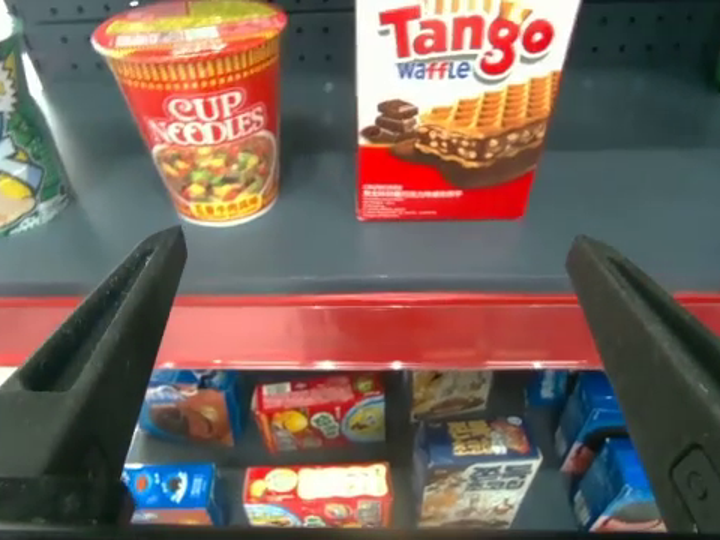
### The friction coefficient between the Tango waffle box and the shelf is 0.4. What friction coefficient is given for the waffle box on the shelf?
It is 0.4.

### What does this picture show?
It shows a robot gripper's view of packaged snacks and instant noodles on a store-style shelf, with more boxes below.

### The surface at (87, 339) vs the surface at (453, 234), which is nearer the lens?
The surface at (87, 339), I think.

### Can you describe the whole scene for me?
A dark grey shelf with a red front edge holds a few packaged foods, including a red cup and a white and red box, with part of a green package at the left. Below it, more boxes in red, blue and other colours sit on a lower level. Two dark gripper fingers reach in from the left and right sides.

### Determine whether the surface at (116, 36) is located at a distance greater than 18 cm from the camera. Yes or no?
yes

### What's the distance to the noodle cup at (201, 111) from the camera position?
It's 23.5 cm away.

